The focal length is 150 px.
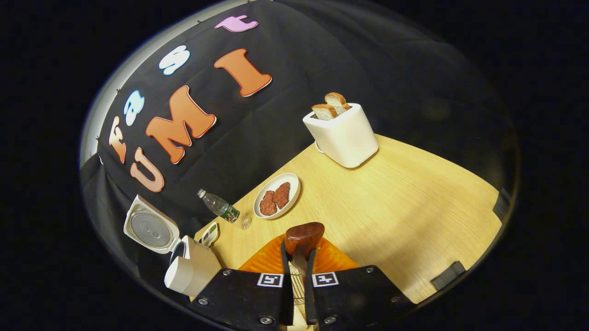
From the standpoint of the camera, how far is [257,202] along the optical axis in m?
0.52

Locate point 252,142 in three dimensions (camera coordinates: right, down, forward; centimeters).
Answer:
(-20.5, -13.7, 65.4)

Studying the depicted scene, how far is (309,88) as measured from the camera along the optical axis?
0.60 meters

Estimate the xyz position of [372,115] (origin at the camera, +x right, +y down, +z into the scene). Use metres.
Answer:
(0.421, -0.337, 0.710)

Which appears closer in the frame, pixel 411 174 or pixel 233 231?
pixel 411 174

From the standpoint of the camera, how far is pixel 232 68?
47.1 centimetres

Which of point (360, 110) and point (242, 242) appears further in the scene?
point (242, 242)

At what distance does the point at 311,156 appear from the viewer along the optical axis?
58.4 centimetres

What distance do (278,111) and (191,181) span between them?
24.24 inches

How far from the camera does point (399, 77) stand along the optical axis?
42.2 cm

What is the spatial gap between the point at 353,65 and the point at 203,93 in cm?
75.8

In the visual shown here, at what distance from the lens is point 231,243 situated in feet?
1.44

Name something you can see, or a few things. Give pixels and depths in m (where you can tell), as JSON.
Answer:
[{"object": "open rice cooker", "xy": [191, 271]}, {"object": "wire chopstick holder", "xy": [298, 287]}, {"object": "wooden spoon", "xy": [303, 236], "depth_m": 0.098}]

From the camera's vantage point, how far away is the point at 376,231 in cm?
21.2

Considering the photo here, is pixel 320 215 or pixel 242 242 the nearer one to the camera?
pixel 320 215

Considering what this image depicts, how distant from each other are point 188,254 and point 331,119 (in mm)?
579

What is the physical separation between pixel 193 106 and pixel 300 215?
2.214 feet

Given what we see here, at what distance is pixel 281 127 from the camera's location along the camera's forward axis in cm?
65.8
